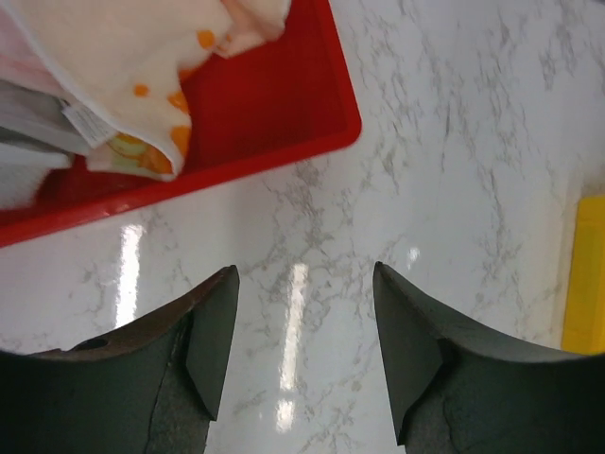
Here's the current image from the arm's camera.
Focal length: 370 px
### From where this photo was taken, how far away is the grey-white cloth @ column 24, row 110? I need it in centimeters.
It's 26.0 cm away.

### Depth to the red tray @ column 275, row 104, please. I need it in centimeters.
The depth is 38.1 cm.

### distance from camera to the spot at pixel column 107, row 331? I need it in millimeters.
About 350 mm.

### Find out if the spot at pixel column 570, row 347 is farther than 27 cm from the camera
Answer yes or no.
Yes

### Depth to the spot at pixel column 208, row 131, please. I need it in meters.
Around 0.366 m.

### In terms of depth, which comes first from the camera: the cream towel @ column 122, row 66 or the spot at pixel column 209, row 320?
Should be the spot at pixel column 209, row 320.

